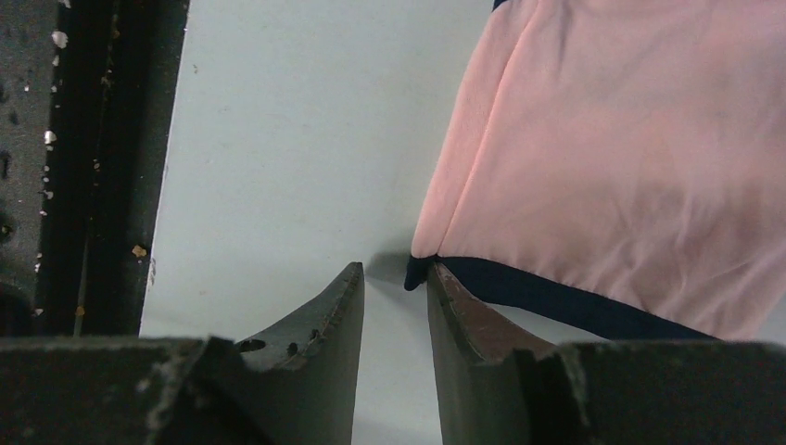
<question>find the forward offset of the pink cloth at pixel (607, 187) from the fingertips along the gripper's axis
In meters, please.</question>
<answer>~0.026 m</answer>
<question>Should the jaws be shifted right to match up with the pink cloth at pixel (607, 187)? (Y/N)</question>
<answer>Y</answer>
